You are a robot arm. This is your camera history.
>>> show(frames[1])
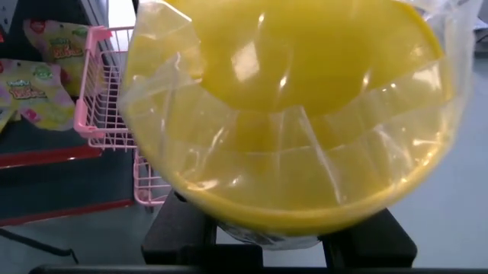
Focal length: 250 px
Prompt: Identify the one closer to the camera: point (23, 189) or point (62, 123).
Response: Point (62, 123)

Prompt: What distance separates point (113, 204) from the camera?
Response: 40.6 in

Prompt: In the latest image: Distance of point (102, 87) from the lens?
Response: 26.1 in

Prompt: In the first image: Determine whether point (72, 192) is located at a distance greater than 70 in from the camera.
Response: No

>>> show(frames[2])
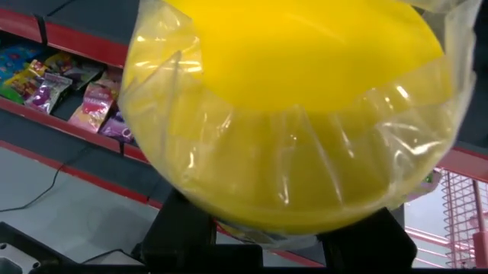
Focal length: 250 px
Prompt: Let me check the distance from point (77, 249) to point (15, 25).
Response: 39.1 in

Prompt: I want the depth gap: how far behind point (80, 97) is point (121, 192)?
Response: 10.3 in

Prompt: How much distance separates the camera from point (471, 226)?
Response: 21.6 in

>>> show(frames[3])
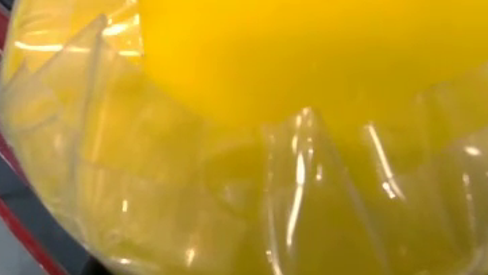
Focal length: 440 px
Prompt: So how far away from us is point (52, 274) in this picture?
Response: 42.6 in

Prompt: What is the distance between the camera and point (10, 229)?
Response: 45.6 in

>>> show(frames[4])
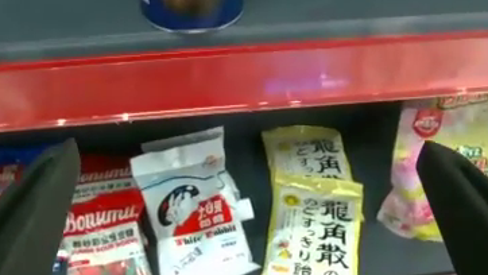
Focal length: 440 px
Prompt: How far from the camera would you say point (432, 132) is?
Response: 22.7 in

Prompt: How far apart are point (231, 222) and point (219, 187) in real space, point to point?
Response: 2.2 in

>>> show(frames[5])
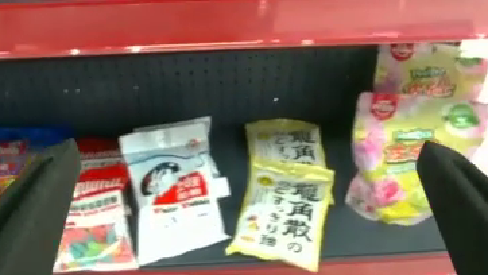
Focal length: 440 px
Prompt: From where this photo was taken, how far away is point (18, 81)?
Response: 28.8 in

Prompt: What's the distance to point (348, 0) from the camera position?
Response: 13.9 in

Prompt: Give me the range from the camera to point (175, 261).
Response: 25.0 in

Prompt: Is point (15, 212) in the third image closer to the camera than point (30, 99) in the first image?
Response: No

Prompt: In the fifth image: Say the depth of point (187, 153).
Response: 28.5 in

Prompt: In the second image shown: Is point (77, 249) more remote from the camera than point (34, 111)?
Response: Yes

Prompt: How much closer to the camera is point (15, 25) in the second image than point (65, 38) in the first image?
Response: 8.0 in

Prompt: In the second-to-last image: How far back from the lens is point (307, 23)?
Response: 10.9 in

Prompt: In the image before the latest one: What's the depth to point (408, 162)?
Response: 23.1 in

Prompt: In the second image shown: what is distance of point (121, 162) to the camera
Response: 46.1 in

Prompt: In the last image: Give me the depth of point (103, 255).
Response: 24.7 in

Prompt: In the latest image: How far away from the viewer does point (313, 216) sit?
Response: 26.6 in

